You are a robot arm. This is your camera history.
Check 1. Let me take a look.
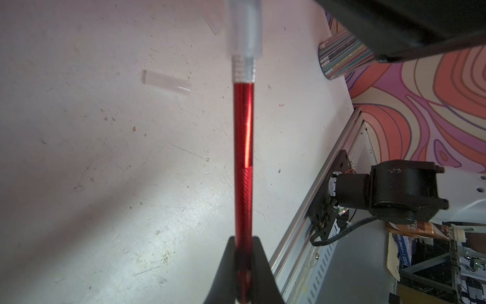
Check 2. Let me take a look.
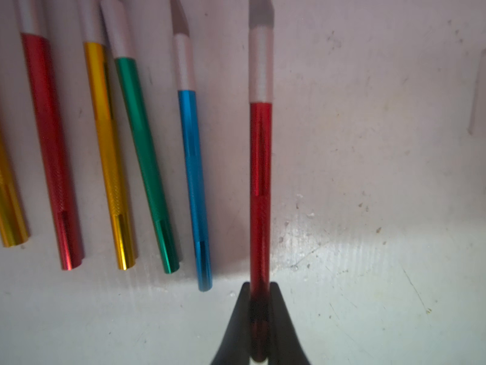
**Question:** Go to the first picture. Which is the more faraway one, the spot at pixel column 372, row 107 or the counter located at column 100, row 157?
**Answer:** The spot at pixel column 372, row 107.

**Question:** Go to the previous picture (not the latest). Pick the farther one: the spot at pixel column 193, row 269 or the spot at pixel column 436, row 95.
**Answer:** The spot at pixel column 436, row 95.

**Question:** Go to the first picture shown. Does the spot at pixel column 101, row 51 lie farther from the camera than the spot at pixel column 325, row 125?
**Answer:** No.

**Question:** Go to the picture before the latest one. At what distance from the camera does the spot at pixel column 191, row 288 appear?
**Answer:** 6.6 in.

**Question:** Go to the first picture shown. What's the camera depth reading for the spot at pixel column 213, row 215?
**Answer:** 7.5 in.

